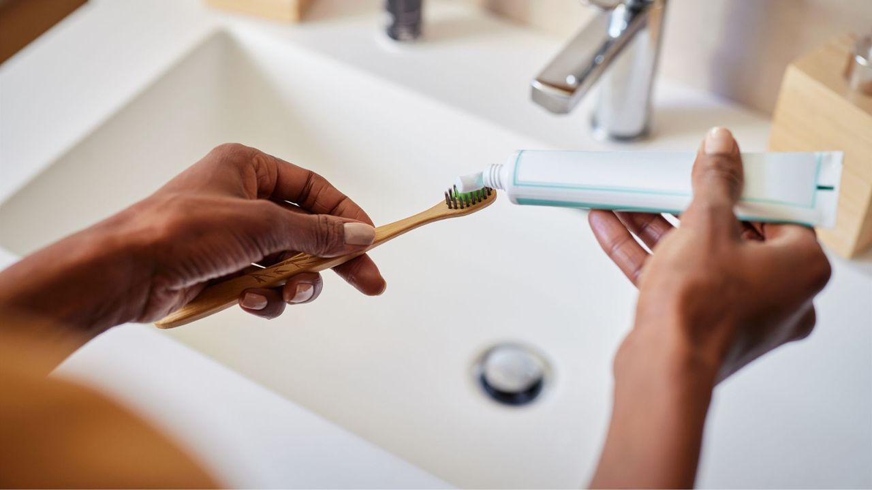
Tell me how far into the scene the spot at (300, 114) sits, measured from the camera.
96.1 centimeters
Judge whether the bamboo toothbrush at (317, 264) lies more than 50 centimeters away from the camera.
yes
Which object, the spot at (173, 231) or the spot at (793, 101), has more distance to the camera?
the spot at (793, 101)
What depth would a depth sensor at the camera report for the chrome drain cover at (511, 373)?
83.0 centimeters
